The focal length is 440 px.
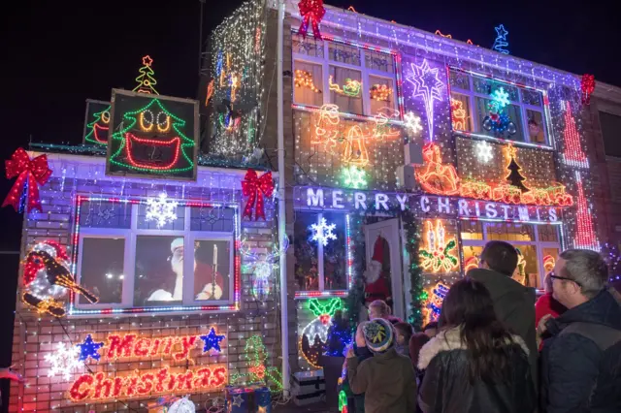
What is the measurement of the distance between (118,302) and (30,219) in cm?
197

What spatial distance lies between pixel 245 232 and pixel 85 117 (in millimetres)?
5053

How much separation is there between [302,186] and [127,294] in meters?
3.94

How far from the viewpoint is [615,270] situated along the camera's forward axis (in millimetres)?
13031

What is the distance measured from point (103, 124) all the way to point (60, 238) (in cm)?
398

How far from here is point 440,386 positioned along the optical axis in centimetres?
271

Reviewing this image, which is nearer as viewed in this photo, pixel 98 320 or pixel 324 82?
pixel 98 320

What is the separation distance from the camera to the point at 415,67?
1133 cm

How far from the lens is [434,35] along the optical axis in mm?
11562

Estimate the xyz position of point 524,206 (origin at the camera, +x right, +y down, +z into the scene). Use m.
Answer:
(5.86, -0.01, 12.06)

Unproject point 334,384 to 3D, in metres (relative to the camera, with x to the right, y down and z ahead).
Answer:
(0.38, 2.84, 7.03)

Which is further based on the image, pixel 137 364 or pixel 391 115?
pixel 391 115

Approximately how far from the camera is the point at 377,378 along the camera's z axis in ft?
13.1

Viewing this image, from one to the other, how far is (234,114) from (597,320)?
970 cm

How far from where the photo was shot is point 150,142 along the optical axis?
25.5 ft

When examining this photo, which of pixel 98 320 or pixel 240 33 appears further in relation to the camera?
pixel 240 33

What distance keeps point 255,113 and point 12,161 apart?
488 cm

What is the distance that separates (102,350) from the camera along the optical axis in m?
7.28

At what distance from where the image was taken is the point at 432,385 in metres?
2.85

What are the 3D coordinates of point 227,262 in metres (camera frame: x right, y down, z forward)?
(-1.62, 1.09, 8.62)

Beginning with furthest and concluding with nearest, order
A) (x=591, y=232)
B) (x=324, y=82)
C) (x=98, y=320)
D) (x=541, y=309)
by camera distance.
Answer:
(x=591, y=232) > (x=324, y=82) > (x=98, y=320) > (x=541, y=309)

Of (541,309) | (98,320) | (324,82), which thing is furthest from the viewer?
(324,82)

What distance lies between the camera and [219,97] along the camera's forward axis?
12391 mm
